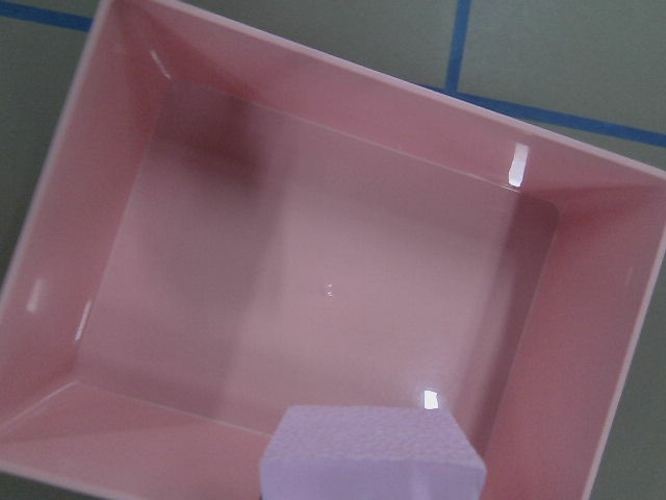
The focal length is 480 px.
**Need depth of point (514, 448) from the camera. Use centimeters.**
Around 29.3 centimeters.

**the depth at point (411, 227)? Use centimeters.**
Roughly 31.7 centimeters.

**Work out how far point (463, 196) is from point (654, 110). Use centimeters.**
Around 15.2 centimeters.

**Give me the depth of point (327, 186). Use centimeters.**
The depth is 31.1 centimeters.

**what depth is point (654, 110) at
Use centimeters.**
It's about 33.7 centimeters away.

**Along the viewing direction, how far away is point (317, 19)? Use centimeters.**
Its depth is about 31.6 centimeters.

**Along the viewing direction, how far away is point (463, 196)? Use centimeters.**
I'd estimate 32.2 centimeters.

